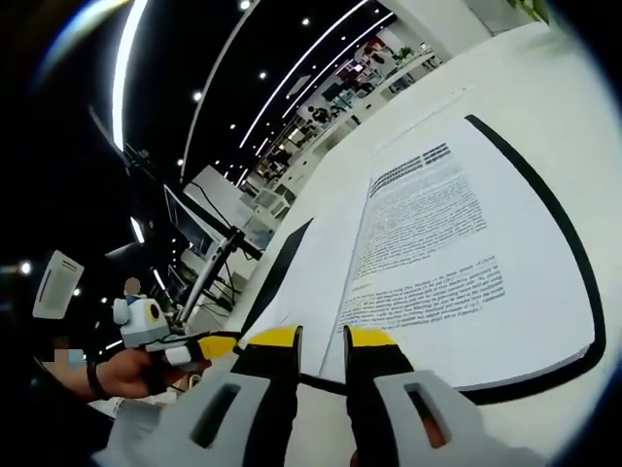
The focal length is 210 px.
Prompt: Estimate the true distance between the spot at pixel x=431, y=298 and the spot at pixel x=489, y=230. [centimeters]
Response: I get 6.0 centimeters.

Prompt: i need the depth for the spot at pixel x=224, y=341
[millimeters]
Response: Close to 223 millimeters.

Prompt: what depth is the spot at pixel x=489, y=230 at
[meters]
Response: The depth is 0.100 meters.

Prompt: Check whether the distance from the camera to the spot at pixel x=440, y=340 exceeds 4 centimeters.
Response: yep

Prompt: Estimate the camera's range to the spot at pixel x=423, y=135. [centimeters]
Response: It's about 28.7 centimeters away.

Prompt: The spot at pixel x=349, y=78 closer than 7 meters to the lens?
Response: yep

